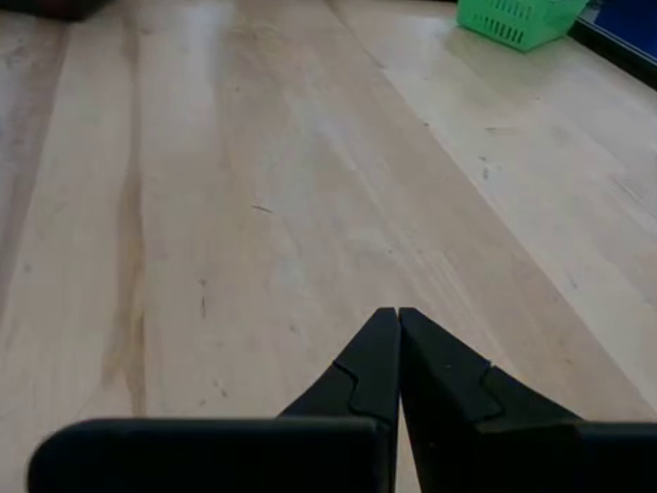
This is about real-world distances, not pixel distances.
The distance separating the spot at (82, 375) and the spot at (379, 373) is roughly 13cm.
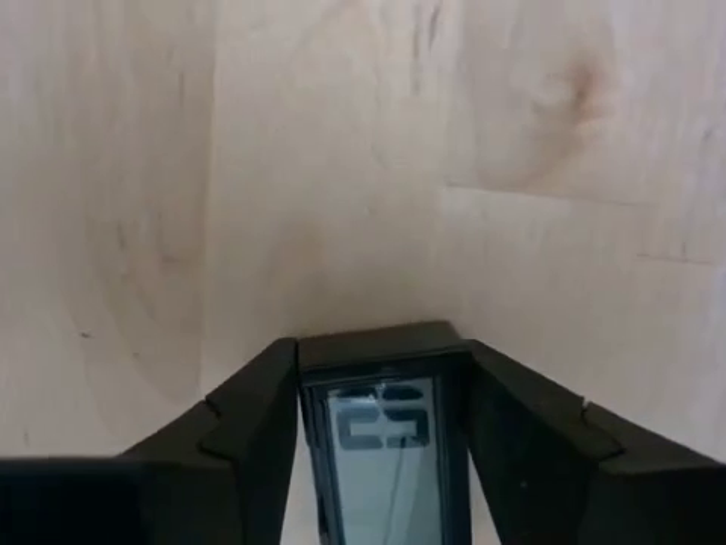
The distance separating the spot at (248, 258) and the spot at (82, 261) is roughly 3cm.
